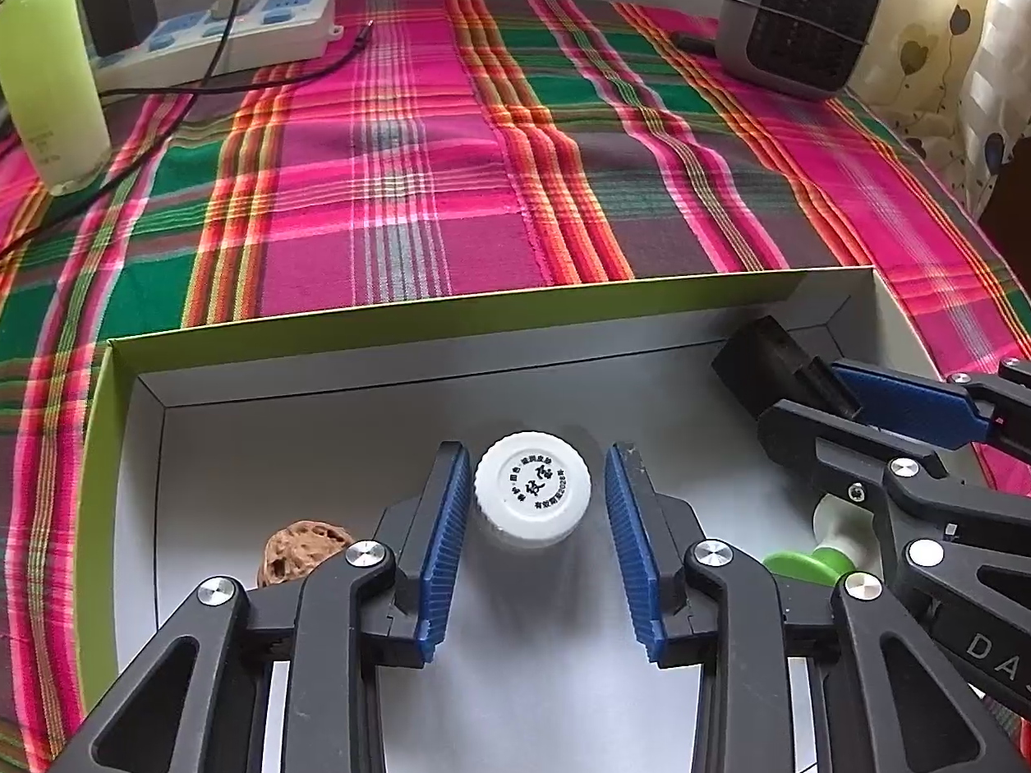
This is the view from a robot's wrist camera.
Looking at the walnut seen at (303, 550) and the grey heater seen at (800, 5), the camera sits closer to the walnut.
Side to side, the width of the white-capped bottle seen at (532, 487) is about three centimetres.
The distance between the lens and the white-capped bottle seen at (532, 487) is eleven centimetres.
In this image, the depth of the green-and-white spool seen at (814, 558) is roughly ten centimetres.
